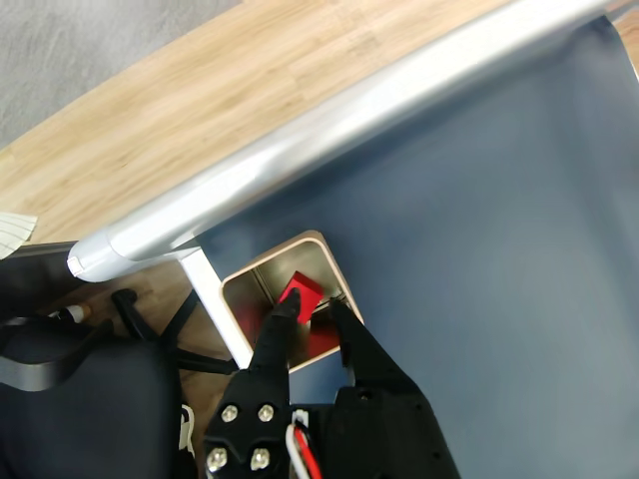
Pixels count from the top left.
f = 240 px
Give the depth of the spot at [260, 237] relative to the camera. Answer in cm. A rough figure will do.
around 22 cm
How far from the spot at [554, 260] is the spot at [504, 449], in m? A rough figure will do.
around 0.18 m
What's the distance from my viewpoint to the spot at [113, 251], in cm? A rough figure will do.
around 13 cm
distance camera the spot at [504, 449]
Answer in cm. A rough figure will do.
around 23 cm
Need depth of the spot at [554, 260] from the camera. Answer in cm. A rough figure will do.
around 21 cm
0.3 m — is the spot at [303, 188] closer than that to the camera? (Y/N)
Y
